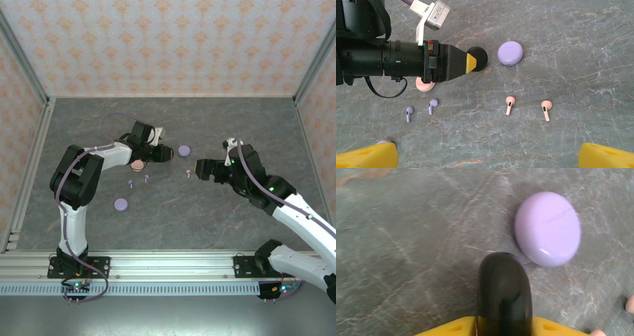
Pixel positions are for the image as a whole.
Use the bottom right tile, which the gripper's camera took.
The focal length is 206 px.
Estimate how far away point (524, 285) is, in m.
0.078
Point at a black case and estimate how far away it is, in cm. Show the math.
Location: (503, 292)
Opposite edges: (477, 309), (532, 309)
Apparent size = 532 - 477 = 55 px
Physical size: about 2.0 cm
Depth = focal length * physical size / apparent size = 206 * 2.0 / 55 = 7.5 cm
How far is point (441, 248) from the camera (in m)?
0.111
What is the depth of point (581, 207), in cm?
17.5
